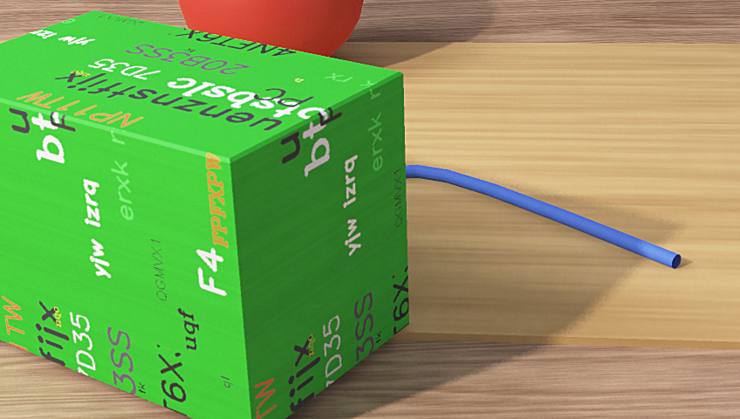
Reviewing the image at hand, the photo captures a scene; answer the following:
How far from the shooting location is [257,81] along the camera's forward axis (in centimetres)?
35.1

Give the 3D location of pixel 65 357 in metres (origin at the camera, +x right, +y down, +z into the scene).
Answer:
(-0.084, 0.041, 0.370)

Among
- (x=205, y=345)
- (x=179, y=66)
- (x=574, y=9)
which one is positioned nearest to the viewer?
(x=205, y=345)

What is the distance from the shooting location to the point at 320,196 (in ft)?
1.102

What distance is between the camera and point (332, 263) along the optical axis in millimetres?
347

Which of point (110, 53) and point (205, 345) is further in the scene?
point (110, 53)

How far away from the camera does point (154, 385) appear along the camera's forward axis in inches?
13.82

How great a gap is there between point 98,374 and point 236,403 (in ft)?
0.167

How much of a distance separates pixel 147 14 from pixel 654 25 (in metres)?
0.256

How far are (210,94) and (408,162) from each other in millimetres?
164

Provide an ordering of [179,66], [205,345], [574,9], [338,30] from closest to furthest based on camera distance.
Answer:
[205,345], [179,66], [338,30], [574,9]

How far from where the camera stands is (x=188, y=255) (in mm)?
324

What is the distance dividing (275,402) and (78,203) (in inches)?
2.81

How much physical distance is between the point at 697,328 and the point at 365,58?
0.871 ft

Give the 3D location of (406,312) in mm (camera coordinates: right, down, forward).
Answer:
(10, 30, 384)

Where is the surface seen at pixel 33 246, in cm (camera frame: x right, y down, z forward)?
(-9.0, 1.0, 36.0)

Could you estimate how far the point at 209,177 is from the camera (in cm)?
30.9

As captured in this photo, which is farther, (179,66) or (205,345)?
(179,66)

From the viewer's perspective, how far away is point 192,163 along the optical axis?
311mm

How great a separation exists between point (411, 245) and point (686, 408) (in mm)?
117

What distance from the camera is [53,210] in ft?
1.144

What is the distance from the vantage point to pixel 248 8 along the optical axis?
1.796 feet

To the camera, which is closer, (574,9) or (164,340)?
(164,340)
